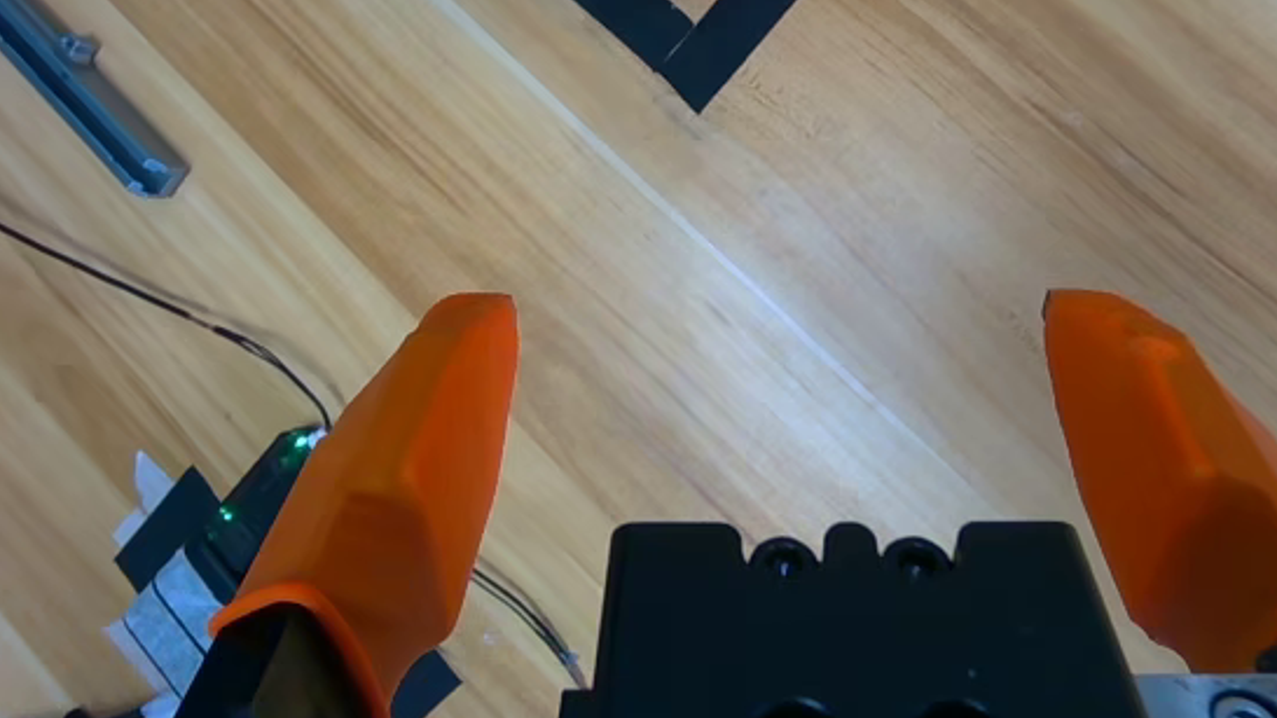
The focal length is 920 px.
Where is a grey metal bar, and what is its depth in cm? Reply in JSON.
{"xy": [57, 59], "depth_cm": 33.5}
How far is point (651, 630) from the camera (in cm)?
7.2
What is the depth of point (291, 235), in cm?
33.0
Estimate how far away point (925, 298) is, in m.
0.276
